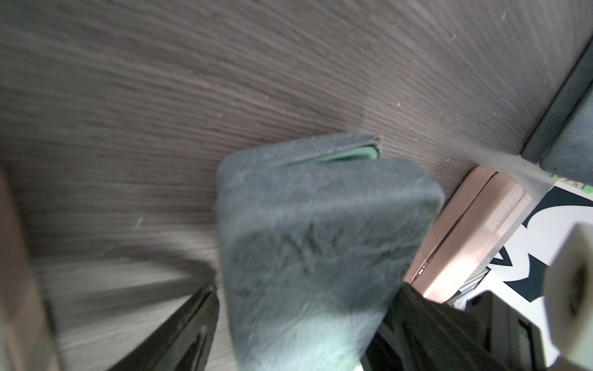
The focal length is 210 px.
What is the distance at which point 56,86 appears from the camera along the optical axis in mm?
46

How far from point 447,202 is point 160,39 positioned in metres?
0.23

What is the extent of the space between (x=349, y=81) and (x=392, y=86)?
2.5 cm

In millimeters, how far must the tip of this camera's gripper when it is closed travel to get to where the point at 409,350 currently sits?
46

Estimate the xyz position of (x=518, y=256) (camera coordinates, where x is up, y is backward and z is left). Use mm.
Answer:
(-189, -543, -575)

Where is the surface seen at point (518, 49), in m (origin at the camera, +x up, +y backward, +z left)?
(0.078, -0.131, -0.139)

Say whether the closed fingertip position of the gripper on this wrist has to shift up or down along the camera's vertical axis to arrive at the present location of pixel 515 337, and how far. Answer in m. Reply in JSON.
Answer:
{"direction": "down", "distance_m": 0.020}

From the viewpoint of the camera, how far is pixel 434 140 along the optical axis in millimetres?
132

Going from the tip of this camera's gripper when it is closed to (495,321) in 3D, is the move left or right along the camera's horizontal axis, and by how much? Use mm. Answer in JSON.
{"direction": "right", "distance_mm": 97}

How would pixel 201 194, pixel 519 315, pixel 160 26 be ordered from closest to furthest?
pixel 160 26 < pixel 201 194 < pixel 519 315

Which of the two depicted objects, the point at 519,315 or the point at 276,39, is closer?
the point at 276,39

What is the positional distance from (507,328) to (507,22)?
150mm

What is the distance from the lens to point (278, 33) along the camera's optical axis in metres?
0.06

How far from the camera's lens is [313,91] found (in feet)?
0.25

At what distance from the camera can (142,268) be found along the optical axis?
77 mm

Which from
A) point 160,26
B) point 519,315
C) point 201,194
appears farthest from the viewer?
point 519,315

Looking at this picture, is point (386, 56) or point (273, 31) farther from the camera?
point (386, 56)

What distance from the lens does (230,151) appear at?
0.07 meters

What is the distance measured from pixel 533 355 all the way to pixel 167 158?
0.17 m

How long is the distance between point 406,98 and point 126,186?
4.67 inches

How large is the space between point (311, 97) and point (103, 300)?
103mm

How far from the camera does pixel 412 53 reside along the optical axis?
9.0 centimetres

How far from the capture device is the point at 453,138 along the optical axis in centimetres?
14.4

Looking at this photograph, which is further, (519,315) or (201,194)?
(519,315)

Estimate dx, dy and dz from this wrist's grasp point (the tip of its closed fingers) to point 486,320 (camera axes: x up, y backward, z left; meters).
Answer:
(-0.015, -0.008, -0.093)

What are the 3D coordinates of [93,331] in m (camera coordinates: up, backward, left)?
(-0.054, -0.079, 0.079)

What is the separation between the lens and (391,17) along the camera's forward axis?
0.08 metres
